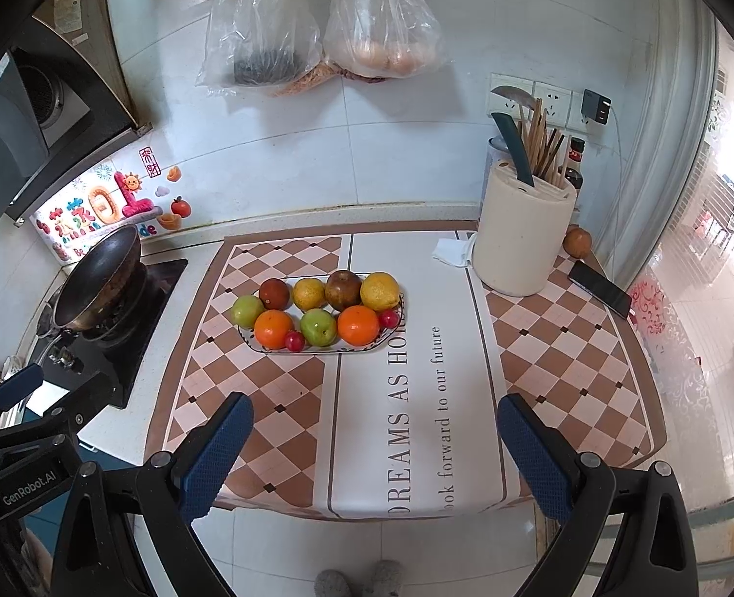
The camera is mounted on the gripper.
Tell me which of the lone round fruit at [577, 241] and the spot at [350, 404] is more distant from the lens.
lone round fruit at [577, 241]
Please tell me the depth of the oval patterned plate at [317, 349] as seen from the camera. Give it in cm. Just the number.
45.6
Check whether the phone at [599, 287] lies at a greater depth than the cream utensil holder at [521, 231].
yep
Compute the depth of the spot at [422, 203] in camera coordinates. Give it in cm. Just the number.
63.4
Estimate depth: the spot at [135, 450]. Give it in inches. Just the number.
14.1
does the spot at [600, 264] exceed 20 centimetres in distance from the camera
yep
